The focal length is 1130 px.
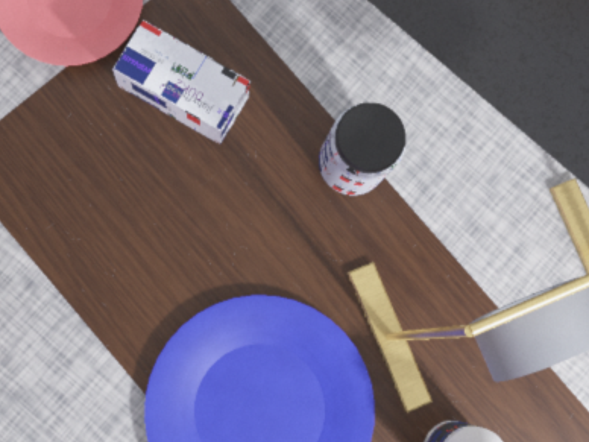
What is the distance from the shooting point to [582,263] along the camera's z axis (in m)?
1.235

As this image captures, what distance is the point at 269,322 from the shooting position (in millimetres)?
1194

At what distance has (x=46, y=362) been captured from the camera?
1184 mm

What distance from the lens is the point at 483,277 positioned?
1228mm

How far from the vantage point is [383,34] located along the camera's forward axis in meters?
1.251

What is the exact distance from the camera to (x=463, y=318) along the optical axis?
1.221m

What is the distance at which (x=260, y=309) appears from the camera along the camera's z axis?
119.2 centimetres

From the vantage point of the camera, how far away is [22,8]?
3.993 feet

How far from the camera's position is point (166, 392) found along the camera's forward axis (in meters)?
1.176
